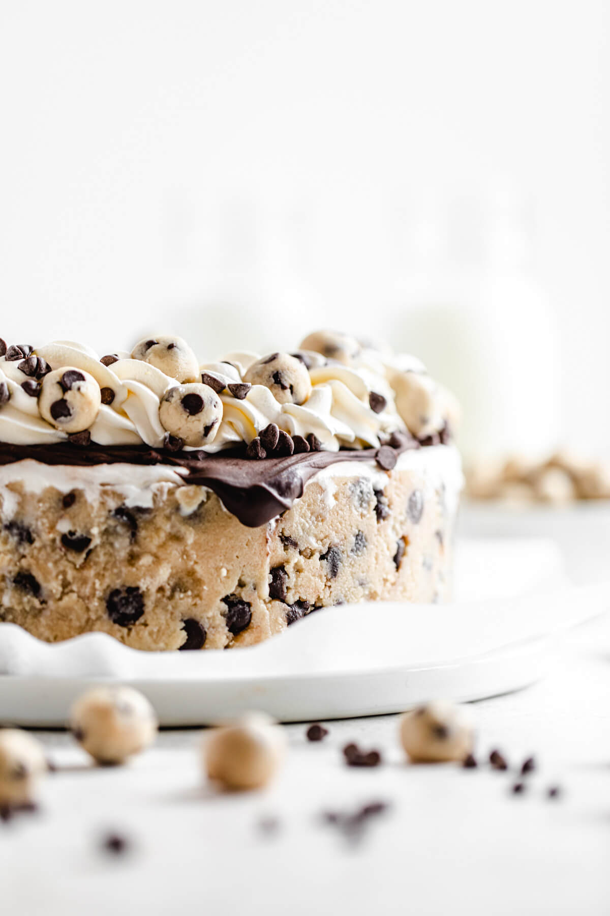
Q: check: width of the scattered cookie dough ball on table near 113,723 < 0.04 meters? Write 1 for yes and 0 for no.
A: 1
Q: depth of the scattered cookie dough ball on table near 113,723
(Unit: meters)
A: The distance from the camera to the scattered cookie dough ball on table near 113,723 is 0.41 meters.
